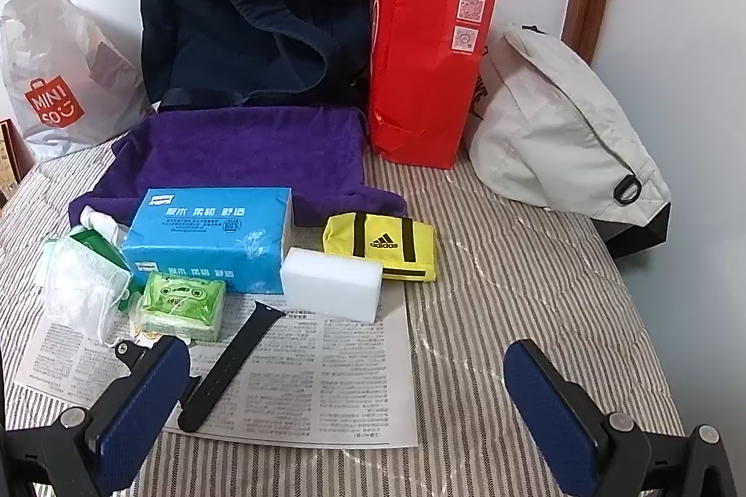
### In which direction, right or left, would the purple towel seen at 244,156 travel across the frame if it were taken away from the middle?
Left

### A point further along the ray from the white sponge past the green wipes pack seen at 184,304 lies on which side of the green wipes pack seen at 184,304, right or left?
Left

